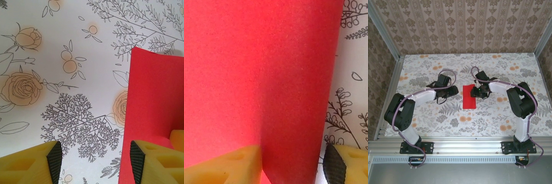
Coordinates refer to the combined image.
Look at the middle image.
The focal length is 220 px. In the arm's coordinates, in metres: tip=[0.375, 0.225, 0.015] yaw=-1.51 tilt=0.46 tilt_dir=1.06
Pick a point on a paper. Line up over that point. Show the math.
Paper: at (253, 35)
Where the gripper would land: (297, 154)
Offset right in the picture ≈ -0.018 m
Offset up in the picture ≈ 0.049 m
Picture right, in the arm's axes = (cos(yaw), sin(yaw)) = (cos(-1.51), sin(-1.51)) = (0.061, -0.998)
Picture up, in the arm's axes = (-sin(yaw), cos(yaw)) = (0.998, 0.061)
Move = offset right × picture right + offset up × picture up = -0.018 × (0.061, -0.998) + 0.049 × (0.998, 0.061) = (0.048, 0.021) m
Target = tip + move = (0.375, 0.225) + (0.048, 0.021) = (0.423, 0.246) m
Length of the move = √(0.048² + 0.021²) = 0.052 m
Already lined up (within 0.02 m)? 0.052 ≥ 0.02, so no
